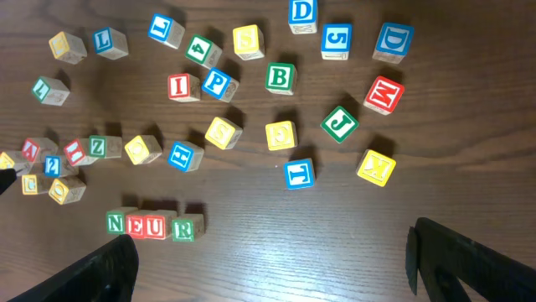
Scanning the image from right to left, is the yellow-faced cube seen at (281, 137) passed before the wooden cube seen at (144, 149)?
Yes.
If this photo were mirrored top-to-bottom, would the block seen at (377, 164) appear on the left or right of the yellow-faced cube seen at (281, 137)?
Right.
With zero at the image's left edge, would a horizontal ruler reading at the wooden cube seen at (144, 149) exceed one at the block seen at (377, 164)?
No.
